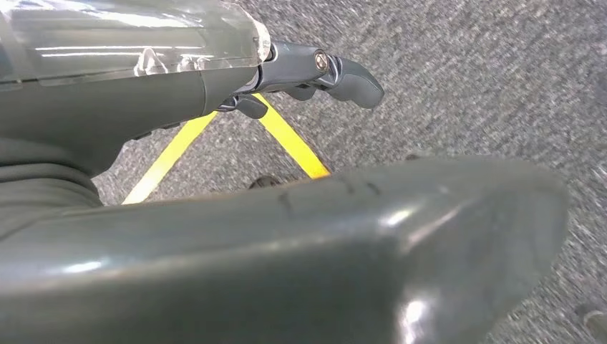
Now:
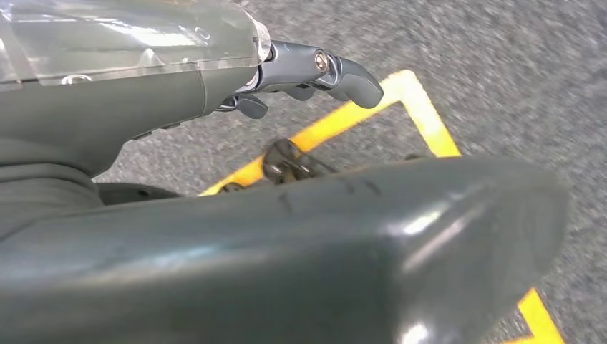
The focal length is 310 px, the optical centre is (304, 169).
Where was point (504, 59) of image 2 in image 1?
[485, 137]
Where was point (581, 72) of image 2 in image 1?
[555, 155]
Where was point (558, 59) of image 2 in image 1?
[534, 141]
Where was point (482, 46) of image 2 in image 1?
[464, 123]
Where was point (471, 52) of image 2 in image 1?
[454, 128]
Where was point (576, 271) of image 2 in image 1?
out of view
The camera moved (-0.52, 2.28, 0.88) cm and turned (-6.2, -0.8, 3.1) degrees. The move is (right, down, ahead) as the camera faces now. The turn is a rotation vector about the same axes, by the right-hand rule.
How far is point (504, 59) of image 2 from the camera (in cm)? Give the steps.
Same point in image 1: (485, 137)
Lens distortion: small
Without the rotation = (485, 137) rotated by (6.2, 0.8, -3.1) degrees = (491, 92)
Shift in y = 92 - 59 = 33 px
Pixels from centre = 92 - 169 = -77 px
Depth = (focal length × move down - pixels from centre × move ahead) / shift = (310 × 2.28 - (-77) × 0.88) / 33 = (706.8 - (-67.76)) / 33 = 774.56 / 33 = 23.5 cm
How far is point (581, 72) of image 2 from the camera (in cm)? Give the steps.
Same point in image 1: (555, 155)
Lens distortion: small
Without the rotation = (555, 155) rotated by (6.2, 0.8, -3.1) degrees = (564, 107)
Shift in y = 107 - 72 = 35 px
Pixels from centre = 107 - 169 = -62 px
Depth = (focal length × move down - pixels from centre × move ahead) / shift = (310 × 2.28 - (-62) × 0.88) / 35 = (706.8 - (-54.56)) / 35 = 761.36 / 35 = 21.8 cm
